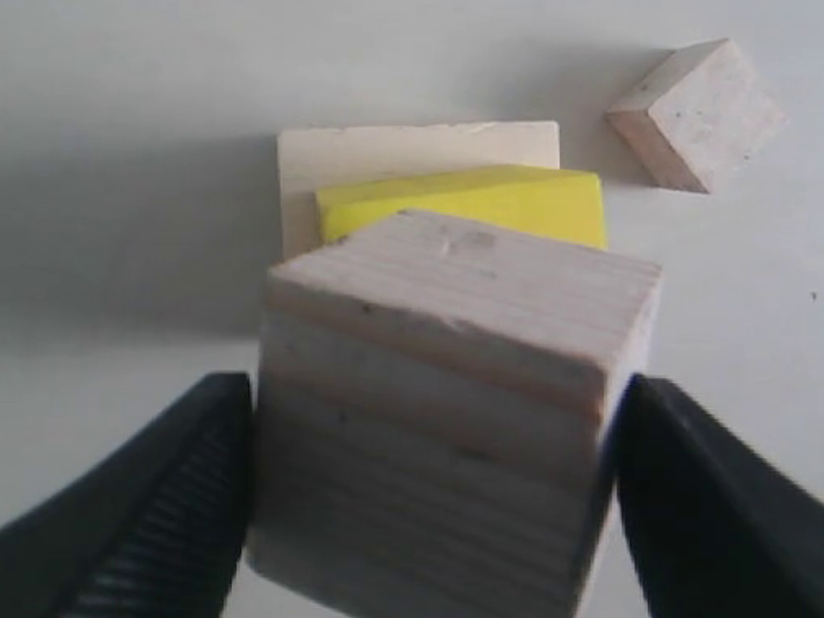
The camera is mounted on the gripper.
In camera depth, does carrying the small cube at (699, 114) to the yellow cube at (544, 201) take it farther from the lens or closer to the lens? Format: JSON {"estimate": "closer"}
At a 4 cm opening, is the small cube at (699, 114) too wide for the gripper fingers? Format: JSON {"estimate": true}
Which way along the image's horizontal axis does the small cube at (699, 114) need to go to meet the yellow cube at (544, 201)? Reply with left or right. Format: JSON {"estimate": "left"}
